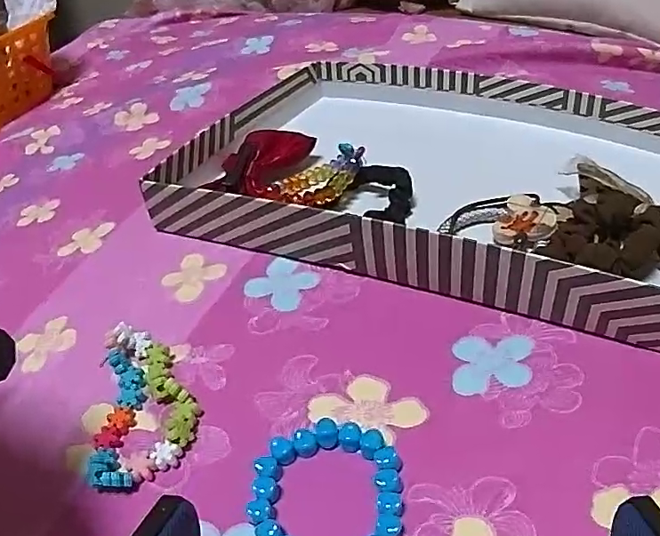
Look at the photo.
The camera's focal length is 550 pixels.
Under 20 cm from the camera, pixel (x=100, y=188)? nope
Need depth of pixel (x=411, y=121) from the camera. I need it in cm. 42.7 cm
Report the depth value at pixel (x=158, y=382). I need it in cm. 22.8 cm
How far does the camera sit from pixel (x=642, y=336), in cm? 21.7 cm
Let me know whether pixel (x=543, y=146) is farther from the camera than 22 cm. yep
